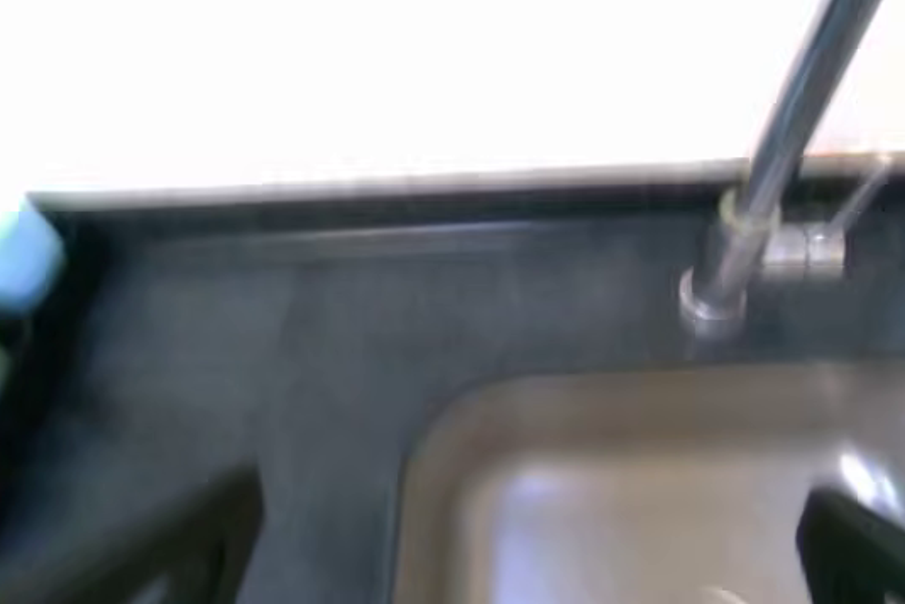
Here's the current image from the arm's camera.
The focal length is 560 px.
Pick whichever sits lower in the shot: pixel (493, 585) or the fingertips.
pixel (493, 585)
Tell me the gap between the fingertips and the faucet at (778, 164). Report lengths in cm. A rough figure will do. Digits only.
25
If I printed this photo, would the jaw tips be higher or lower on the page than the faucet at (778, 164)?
lower
